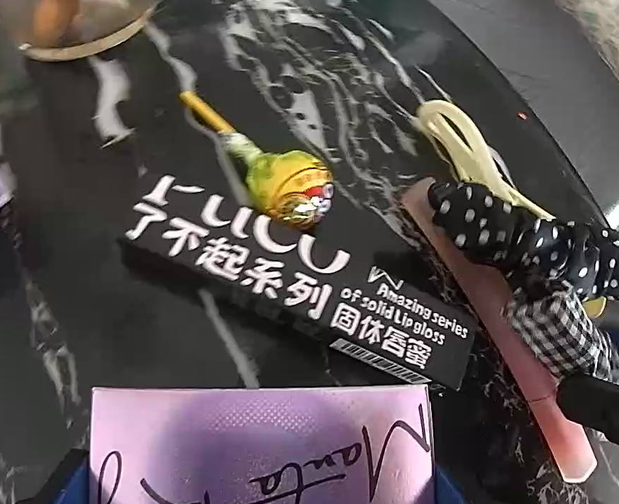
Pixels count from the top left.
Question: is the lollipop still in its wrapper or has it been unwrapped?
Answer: it's still in its wrapper.

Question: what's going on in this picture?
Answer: a dark marble-patterned tabletop holds a black lip gloss box, a lollipop, a pinkish-purple box with handwriting-style lettering, a long flat pink item and some patterned fabric hair ties.

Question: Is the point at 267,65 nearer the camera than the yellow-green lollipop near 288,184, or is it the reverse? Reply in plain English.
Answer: It looks like the yellow-green lollipop near 288,184 is nearer.

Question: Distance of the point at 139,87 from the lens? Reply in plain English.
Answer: About 16.9 cm from the camera.

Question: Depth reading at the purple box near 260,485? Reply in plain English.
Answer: Maybe 9.1 cm.

